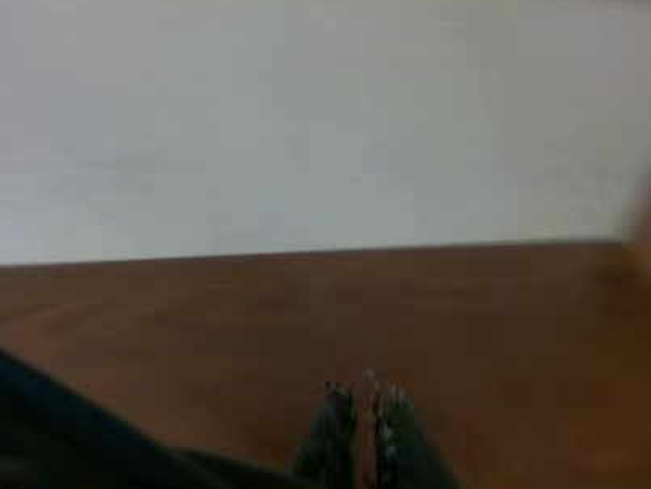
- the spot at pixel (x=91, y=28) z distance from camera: 51.0 cm
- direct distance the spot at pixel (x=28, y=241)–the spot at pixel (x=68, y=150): 13.8 cm
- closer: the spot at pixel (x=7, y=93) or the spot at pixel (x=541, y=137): the spot at pixel (x=7, y=93)
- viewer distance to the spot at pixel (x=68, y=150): 58.0 cm
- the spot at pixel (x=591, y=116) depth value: 67.5 cm
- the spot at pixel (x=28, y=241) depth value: 64.2 cm
